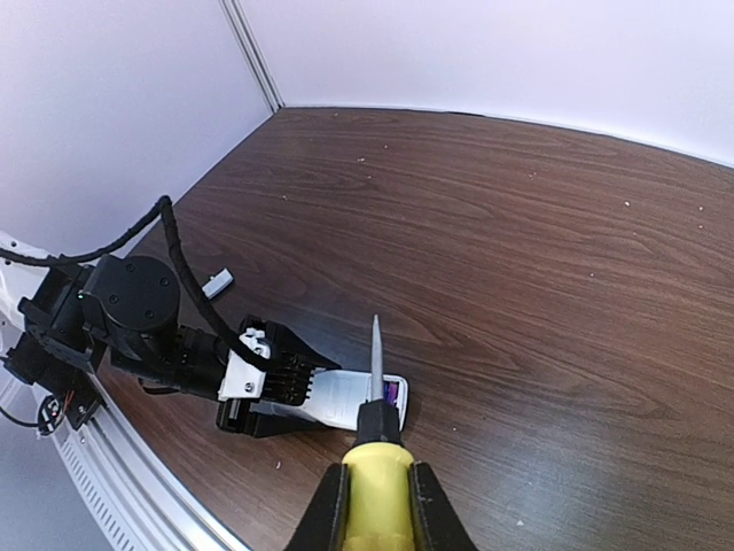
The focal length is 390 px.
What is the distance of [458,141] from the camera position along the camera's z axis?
0.592 metres

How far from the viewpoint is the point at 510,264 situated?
41.6cm

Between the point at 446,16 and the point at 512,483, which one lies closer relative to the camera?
the point at 512,483

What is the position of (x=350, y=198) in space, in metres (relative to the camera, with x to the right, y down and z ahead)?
(-0.033, -0.110, 0.564)

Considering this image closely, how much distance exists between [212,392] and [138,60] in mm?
692

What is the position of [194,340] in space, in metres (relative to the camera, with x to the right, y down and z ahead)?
(-0.148, 0.056, 0.298)

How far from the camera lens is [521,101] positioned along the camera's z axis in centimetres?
59.5

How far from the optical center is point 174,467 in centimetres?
35.5

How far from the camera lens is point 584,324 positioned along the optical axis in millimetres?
345

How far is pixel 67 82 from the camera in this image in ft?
1.617

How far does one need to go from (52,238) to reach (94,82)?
0.303m

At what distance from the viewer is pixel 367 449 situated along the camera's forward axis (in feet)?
0.292

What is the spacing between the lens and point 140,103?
63.7cm

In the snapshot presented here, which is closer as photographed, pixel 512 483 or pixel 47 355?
pixel 512 483

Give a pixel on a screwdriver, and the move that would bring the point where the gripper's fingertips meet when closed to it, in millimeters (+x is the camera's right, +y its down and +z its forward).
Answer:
(375, 448), offset (-1, -12, -4)

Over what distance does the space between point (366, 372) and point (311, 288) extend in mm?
140

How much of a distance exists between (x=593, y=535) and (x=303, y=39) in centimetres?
92.9

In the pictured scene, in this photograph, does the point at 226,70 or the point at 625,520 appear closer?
the point at 625,520
